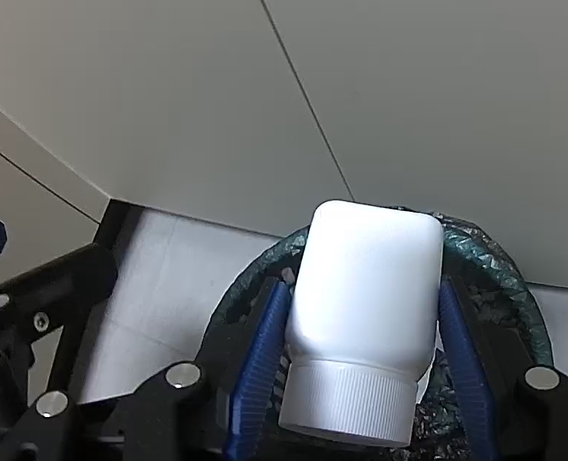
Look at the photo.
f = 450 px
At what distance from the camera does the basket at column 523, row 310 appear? approximately 11.5 in
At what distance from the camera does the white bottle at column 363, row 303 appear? approximately 4.6 in
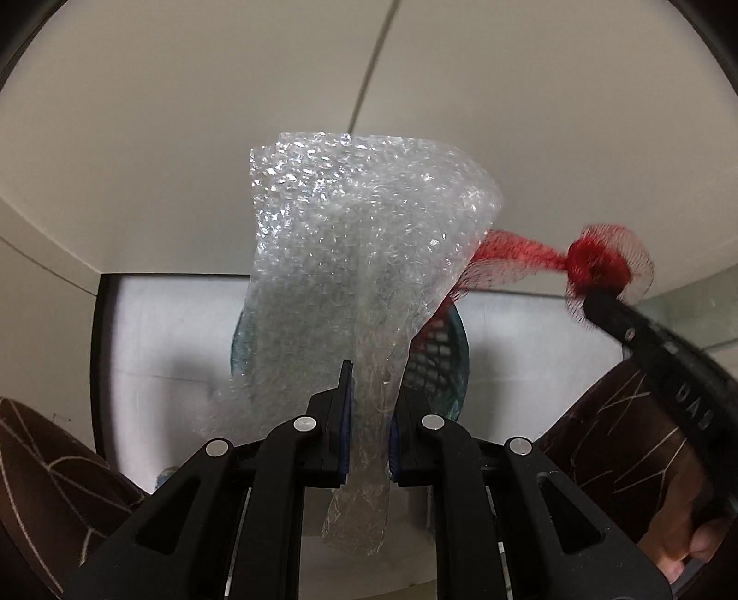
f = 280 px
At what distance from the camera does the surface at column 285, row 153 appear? approximately 6.9 in
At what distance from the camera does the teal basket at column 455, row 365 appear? approximately 14.0 in
